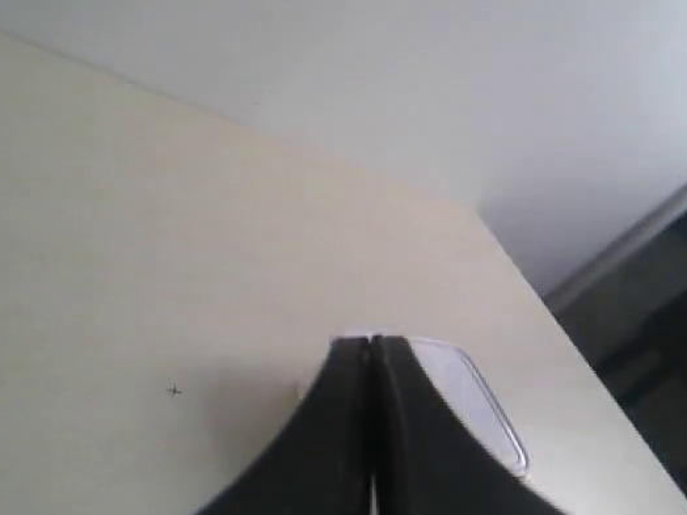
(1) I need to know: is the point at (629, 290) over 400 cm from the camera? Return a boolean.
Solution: false
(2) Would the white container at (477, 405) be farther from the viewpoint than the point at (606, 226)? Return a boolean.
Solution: false
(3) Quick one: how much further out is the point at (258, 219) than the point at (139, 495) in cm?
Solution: 27.9 cm
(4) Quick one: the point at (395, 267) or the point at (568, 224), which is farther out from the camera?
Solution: the point at (568, 224)
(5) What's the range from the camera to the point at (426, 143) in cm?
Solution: 93.9 cm
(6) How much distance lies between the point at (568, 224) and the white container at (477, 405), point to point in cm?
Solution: 85.0 cm
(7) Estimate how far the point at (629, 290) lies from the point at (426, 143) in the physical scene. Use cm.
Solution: 133.1 cm
